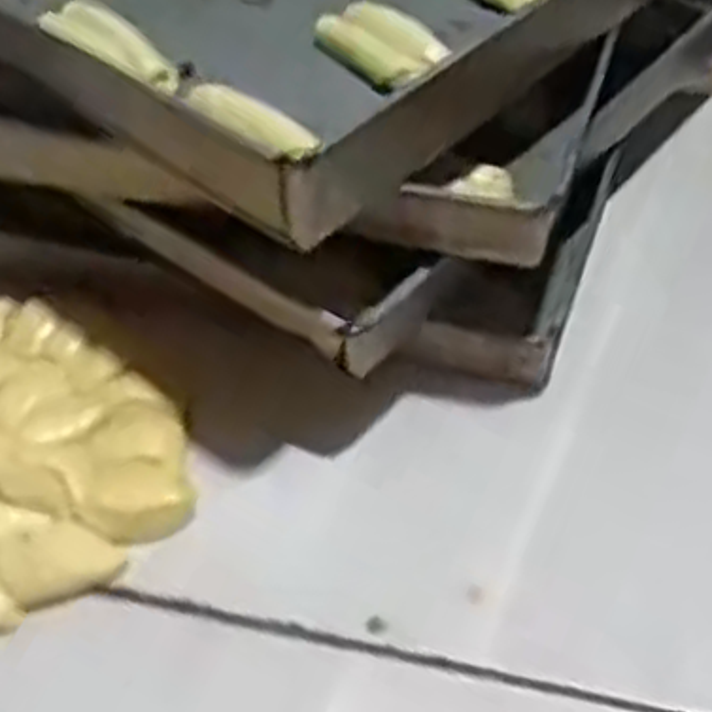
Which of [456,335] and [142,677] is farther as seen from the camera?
[456,335]

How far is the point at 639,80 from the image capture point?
32.77 inches

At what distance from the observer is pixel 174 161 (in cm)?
65.1

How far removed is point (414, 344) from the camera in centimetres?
73.2

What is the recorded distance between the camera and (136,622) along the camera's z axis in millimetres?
643

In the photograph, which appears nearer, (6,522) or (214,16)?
(6,522)

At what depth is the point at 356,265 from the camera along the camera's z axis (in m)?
0.66

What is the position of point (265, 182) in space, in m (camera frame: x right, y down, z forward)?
(-0.044, -0.085, 0.609)

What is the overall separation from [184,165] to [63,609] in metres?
0.23

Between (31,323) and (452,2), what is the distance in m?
0.32

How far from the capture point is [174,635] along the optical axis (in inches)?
25.03

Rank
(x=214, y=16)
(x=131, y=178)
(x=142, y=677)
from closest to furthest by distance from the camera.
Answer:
(x=142, y=677), (x=131, y=178), (x=214, y=16)

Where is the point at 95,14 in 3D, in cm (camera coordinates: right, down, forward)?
(-15.1, -19.8, 71.8)

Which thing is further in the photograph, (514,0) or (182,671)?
(514,0)

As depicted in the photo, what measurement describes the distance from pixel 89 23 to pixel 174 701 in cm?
37.1

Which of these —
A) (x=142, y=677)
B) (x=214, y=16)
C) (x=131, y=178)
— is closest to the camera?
(x=142, y=677)

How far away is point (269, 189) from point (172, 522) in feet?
0.62

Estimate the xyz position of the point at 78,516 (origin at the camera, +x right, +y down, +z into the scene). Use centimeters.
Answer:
(-14.3, 8.2, 67.5)

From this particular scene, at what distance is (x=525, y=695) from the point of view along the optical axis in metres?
0.60

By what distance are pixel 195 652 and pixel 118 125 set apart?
0.881 feet

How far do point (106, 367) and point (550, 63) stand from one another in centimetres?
31.2

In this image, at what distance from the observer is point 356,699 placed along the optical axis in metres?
0.61

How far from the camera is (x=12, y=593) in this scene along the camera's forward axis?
65.8cm
